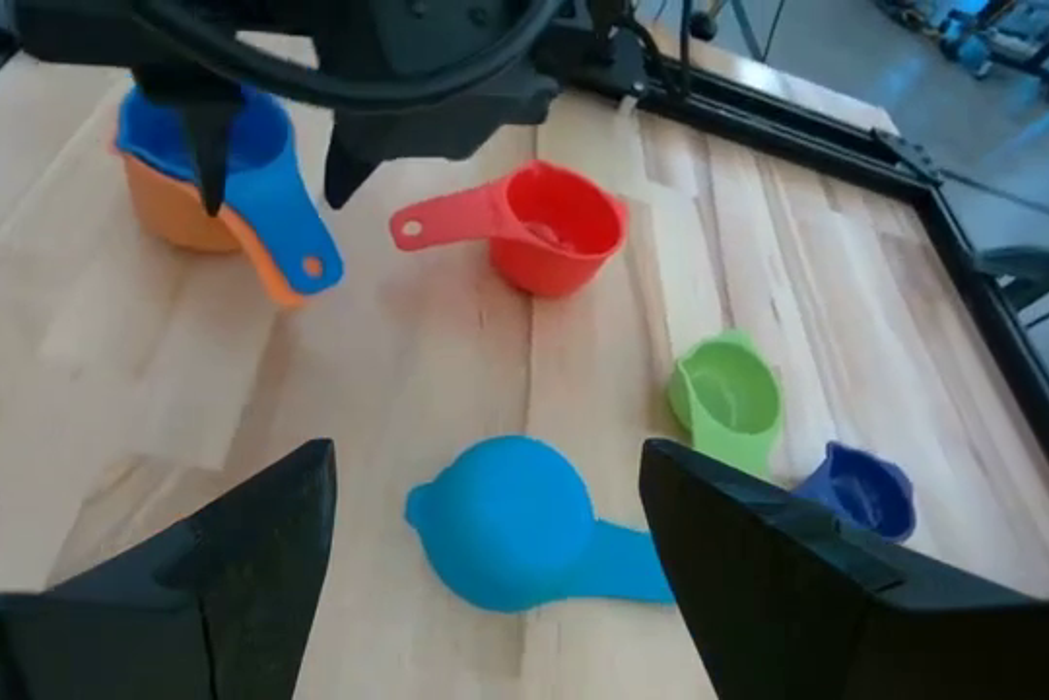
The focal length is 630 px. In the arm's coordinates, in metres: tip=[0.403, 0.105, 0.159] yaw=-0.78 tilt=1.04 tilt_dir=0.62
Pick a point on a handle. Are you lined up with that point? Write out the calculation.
Handle: at (467, 214)
Spot straight below the gripper: (341, 667)
Gap right in the image ≈ 0.039 m
Gap up in the image ≈ 0.218 m
Image right, in the arm's axes = (cos(yaw), sin(yaw)) = (cos(-0.78), sin(-0.78)) = (0.711, -0.703)
Image up, in the arm's axes = (-sin(yaw), cos(yaw)) = (0.703, 0.711)
Move = gap right * image right + gap up * image up = 0.039 * (0.711, -0.703) + 0.218 * (0.703, 0.711) = (0.181, 0.128) m
New position = tip + move = (0.403, 0.105) + (0.181, 0.128) = (0.584, 0.233) m
Distance to move = sqrt(0.181^2 + 0.128^2) = 0.222 m
Lined up (within 0.02 m)? 0.222 >= 0.02, so no
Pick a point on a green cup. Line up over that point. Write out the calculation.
Green cup: at (721, 387)
Spot straight below the gripper: (341, 667)
Gap right in the image ≈ 0.201 m
Gap up in the image ≈ 0.154 m
Image right, in the arm's axes = (cos(yaw), sin(yaw)) = (cos(-0.78), sin(-0.78)) = (0.711, -0.703)
Image up, in the arm's axes = (-sin(yaw), cos(yaw)) = (0.703, 0.711)
Move = gap right * image right + gap up * image up = 0.201 * (0.711, -0.703) + 0.154 * (0.703, 0.711) = (0.251, -0.032) m
New position = tip + move = (0.403, 0.105) + (0.251, -0.032) = (0.654, 0.073) m
Distance to move = sqrt(0.251^2 + (-0.032)^2) = 0.253 m
Already lined up (within 0.02 m)? 0.253 >= 0.02, so no
